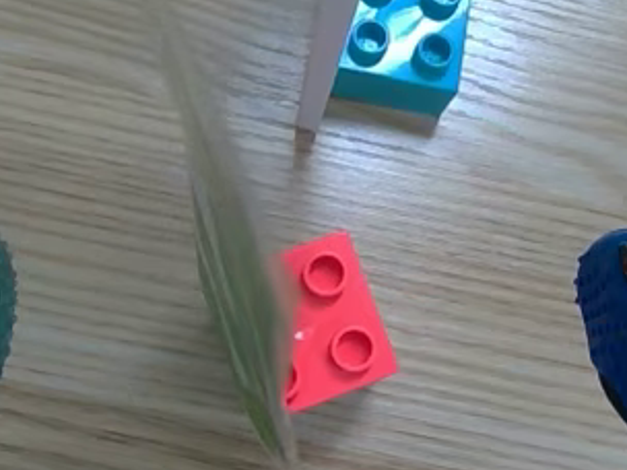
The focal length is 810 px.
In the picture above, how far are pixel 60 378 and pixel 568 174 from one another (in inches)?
5.68

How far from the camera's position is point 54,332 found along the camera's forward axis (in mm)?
207

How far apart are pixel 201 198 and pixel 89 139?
3.3cm

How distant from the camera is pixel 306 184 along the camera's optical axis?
0.217 metres

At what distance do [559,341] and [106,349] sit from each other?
0.118m

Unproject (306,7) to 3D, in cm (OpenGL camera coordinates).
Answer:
(-0.2, 6.3, -22.5)

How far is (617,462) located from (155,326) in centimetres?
12.6

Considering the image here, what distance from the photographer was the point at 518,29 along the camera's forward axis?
228 millimetres

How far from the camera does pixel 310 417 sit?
0.206 meters

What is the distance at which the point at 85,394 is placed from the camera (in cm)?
20.5

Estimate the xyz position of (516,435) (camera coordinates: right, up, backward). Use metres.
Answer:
(0.053, -0.053, -0.208)

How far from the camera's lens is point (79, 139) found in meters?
0.216

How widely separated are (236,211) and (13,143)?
2.37 inches

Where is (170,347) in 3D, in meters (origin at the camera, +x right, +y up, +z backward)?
(-0.036, -0.028, -0.208)

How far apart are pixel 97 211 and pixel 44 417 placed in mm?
53

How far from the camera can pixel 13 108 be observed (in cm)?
21.7

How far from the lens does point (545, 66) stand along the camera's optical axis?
22.6 centimetres

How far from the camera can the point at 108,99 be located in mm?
218
